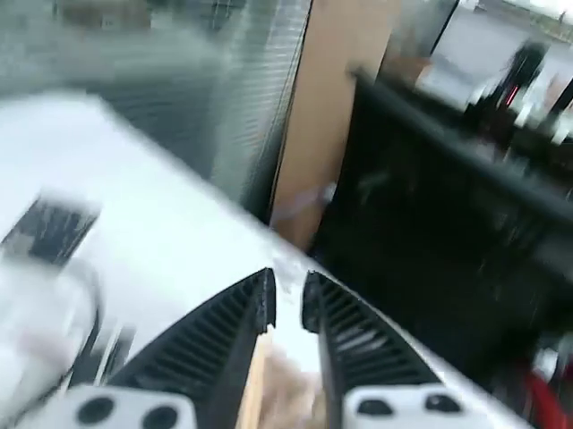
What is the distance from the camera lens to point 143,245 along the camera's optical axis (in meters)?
0.450

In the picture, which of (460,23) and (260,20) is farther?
(460,23)

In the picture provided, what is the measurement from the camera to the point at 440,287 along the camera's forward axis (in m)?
0.664

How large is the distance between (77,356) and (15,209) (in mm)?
199

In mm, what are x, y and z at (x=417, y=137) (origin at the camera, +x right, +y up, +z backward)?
(153, 98, -509)

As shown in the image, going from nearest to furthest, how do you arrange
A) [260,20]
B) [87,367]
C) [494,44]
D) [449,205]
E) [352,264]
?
1. [87,367]
2. [449,205]
3. [352,264]
4. [260,20]
5. [494,44]

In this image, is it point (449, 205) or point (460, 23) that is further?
point (460, 23)

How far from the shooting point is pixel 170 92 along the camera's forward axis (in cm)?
89.8

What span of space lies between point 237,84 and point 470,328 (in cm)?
77.6

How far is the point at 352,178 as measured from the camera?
2.254 feet

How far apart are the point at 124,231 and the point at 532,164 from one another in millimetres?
1011

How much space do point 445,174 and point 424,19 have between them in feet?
4.597

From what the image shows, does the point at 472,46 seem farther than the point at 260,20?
Yes

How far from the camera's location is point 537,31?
161.6 centimetres

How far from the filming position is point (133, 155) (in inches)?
22.50

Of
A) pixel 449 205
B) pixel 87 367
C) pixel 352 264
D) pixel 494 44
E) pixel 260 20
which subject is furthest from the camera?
pixel 494 44

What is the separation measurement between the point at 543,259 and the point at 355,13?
0.836 metres

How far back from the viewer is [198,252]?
1.526 ft

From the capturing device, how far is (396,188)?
61.9 centimetres

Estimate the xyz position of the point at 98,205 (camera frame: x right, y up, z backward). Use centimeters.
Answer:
(-23.2, 1.2, -47.8)

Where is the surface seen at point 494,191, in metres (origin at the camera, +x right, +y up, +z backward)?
(0.231, 0.027, -0.470)

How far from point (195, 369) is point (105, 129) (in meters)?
0.598

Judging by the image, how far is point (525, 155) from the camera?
1051 mm
